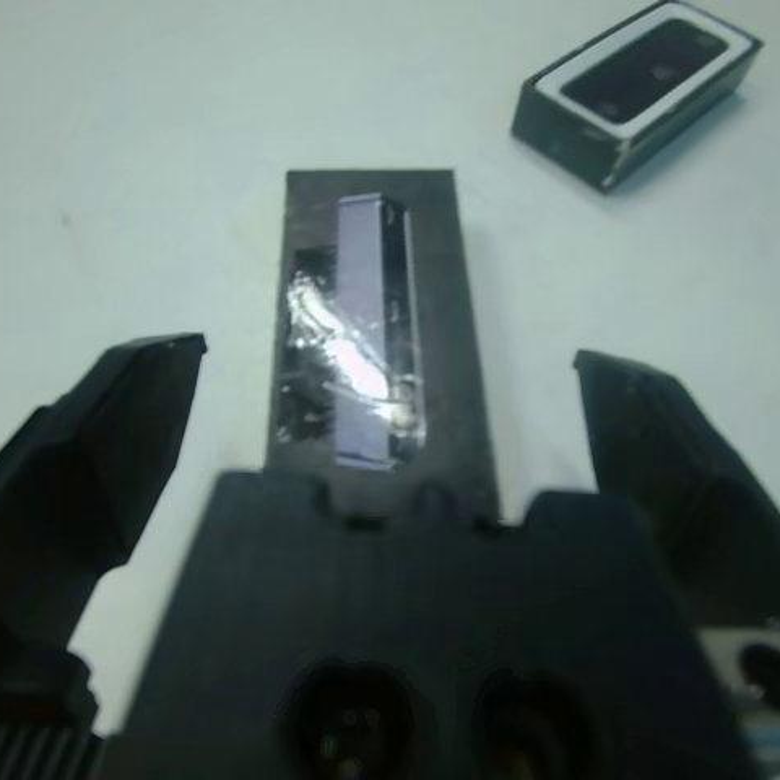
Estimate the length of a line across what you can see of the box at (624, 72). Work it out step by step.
Physical size ~ 5.2 cm
Opposite edges: (597, 38), (675, 135)
Size in the image = sqrt((675 - 597)**2 + (135 - 38)**2) = 124 px
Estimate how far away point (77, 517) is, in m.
0.074
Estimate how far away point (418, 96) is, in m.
0.213
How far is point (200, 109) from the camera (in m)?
0.208
